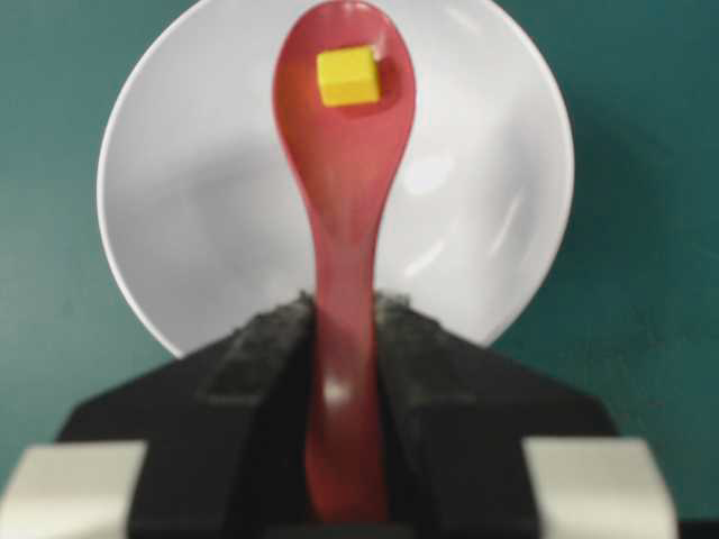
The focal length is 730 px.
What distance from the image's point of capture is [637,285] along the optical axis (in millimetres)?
276

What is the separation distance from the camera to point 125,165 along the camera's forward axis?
0.260 m

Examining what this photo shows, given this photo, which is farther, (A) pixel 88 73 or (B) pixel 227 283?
(A) pixel 88 73

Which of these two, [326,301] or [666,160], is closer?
[326,301]

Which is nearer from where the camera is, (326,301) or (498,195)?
(326,301)

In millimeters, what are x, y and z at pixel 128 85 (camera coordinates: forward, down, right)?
(261, -70, -81)

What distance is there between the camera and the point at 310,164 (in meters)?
0.165

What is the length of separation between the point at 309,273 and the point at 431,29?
0.329 ft

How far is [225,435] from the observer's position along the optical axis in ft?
0.258

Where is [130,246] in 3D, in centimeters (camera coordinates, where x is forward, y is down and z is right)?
(25.2, -1.2, -7.7)

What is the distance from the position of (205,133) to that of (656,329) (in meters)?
0.188

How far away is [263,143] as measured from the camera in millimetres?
298

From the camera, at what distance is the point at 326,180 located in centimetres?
16.4

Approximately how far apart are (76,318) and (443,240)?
154 millimetres

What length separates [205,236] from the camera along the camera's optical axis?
0.915 ft

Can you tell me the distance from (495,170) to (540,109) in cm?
2.8

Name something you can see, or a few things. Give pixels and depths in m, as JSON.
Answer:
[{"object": "glossy pink-red soup spoon", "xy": [343, 213], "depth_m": 0.162}, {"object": "round white bowl", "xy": [190, 235], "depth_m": 0.275}]

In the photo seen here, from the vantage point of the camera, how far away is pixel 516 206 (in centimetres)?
24.1
